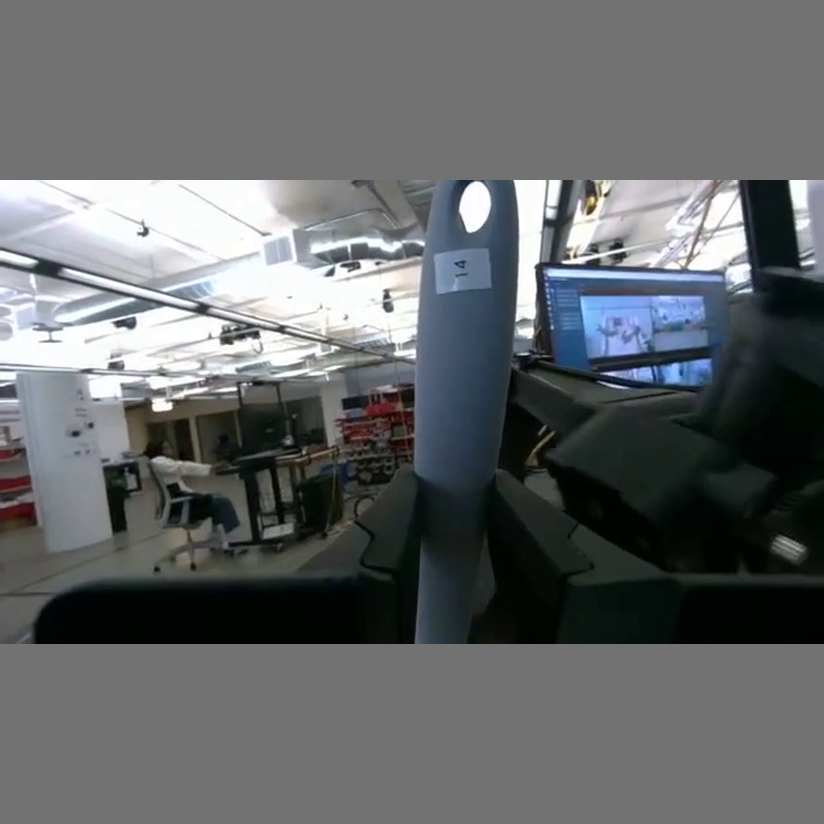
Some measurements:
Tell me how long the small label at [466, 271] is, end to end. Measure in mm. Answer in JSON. {"result_mm": 11}
